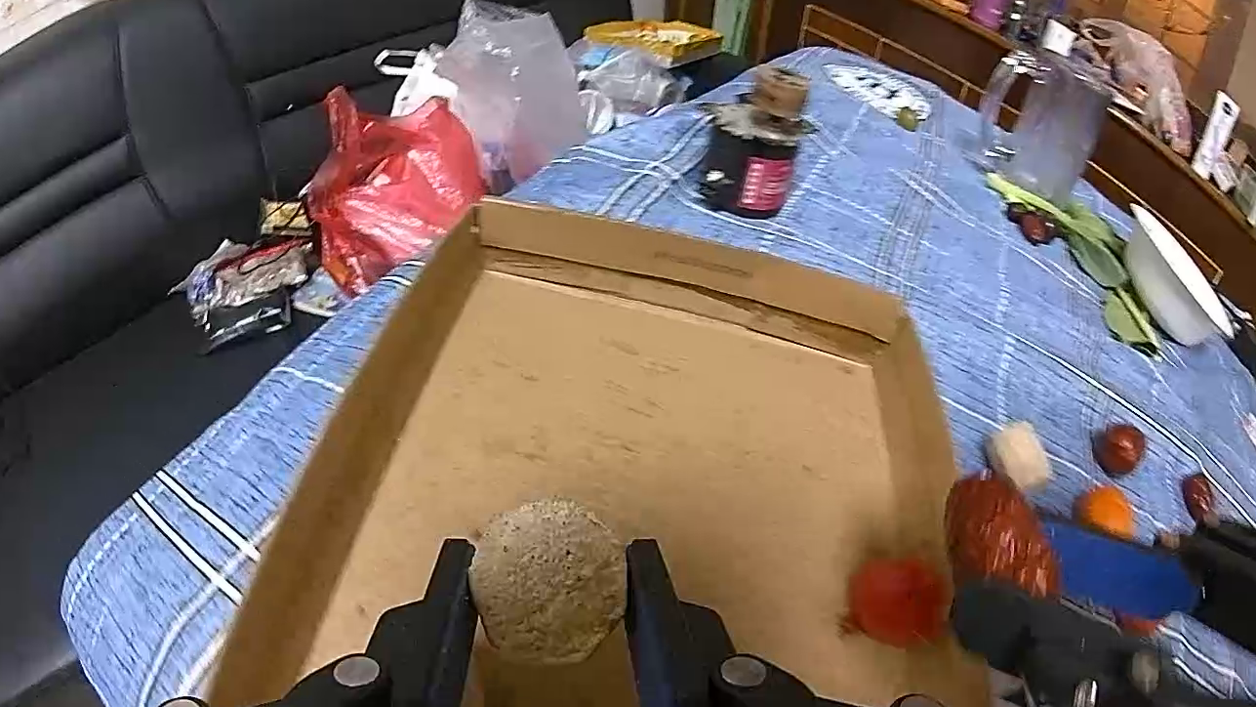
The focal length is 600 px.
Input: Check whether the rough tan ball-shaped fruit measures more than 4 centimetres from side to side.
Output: No
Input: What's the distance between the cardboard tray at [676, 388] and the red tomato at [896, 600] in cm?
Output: 12 centimetres
